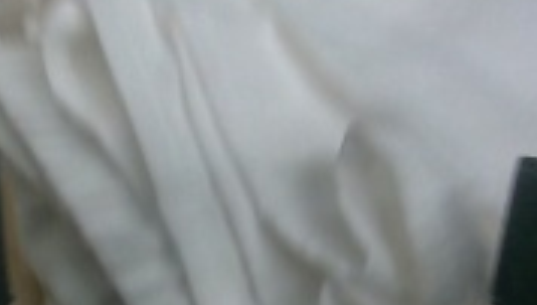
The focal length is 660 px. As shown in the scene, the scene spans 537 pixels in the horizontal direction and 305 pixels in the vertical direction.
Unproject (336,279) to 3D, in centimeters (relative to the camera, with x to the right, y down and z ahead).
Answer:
(1.0, 2.0, 10.3)

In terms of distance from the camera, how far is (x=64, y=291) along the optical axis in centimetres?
12.0

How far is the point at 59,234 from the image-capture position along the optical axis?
4.83 inches

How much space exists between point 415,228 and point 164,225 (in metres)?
0.04

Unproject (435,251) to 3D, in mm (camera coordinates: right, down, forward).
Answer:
(25, 15, 104)

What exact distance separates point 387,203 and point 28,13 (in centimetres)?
9.2

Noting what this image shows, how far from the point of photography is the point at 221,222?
106mm

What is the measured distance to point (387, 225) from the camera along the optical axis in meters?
0.11

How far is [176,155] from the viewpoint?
0.11 m

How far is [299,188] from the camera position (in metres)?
0.11

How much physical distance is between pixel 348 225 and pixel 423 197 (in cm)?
1.2

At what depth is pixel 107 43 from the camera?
11.8 centimetres

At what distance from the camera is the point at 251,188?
4.19 inches

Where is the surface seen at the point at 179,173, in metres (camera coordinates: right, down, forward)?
(-0.015, 0.003, 0.107)

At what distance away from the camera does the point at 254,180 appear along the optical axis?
107mm
